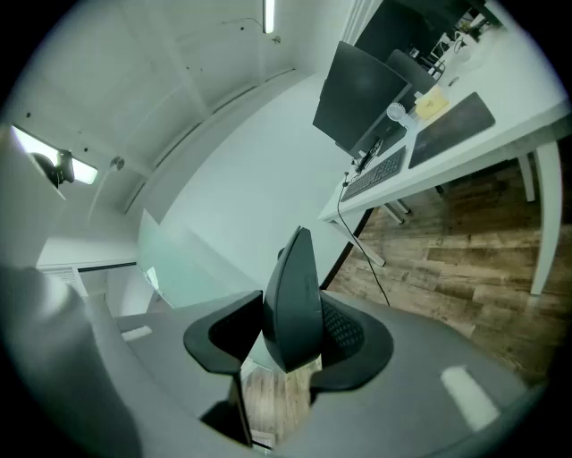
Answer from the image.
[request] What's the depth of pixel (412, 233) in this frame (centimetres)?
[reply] 92.3
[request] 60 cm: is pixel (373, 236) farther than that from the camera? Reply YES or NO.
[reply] YES.
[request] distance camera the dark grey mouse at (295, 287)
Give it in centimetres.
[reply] 9.4
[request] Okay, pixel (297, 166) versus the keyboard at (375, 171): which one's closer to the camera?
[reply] keyboard at (375, 171)
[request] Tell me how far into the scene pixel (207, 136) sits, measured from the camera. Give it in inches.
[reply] 76.0
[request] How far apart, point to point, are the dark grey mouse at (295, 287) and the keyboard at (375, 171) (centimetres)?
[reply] 57.9
